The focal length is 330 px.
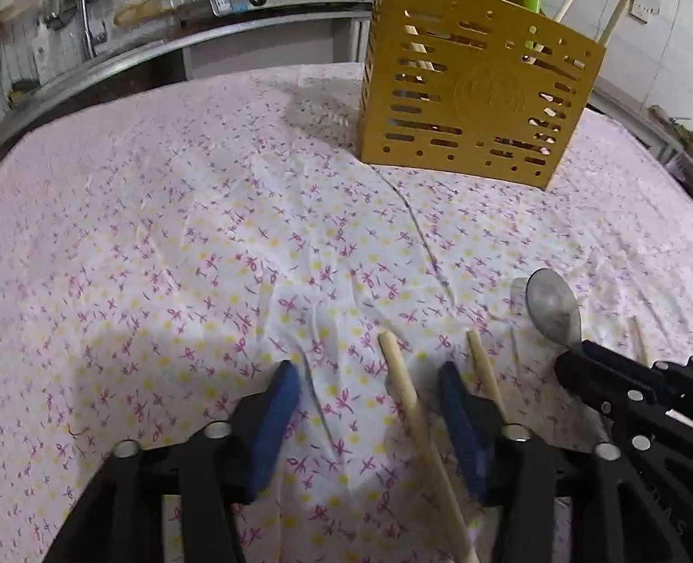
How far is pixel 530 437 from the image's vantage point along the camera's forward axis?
2.67 inches

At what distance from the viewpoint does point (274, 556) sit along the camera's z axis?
7.8cm

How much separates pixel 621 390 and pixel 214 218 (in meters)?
0.21

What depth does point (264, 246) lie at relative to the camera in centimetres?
15.6

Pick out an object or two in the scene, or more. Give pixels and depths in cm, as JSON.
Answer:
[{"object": "wooden chopstick", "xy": [420, 429], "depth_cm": 10.7}, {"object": "tablecloth", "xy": [156, 250], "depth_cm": 15.0}]

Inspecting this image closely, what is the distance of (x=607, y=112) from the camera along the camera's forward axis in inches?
26.19

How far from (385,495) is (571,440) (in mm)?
86

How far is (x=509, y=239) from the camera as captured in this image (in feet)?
0.58

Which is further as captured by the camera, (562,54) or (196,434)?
(562,54)

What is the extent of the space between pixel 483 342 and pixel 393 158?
0.452 feet

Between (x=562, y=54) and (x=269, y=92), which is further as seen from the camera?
(x=269, y=92)

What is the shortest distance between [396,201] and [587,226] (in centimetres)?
15.1

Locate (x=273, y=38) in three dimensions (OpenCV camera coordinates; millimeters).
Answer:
(-236, -751, 778)

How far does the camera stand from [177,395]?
110 mm

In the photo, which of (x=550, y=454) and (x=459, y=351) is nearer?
(x=550, y=454)

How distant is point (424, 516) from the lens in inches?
3.52

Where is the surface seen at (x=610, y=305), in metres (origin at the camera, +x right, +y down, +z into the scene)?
(0.161, 0.013, 0.150)

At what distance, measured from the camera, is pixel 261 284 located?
143mm
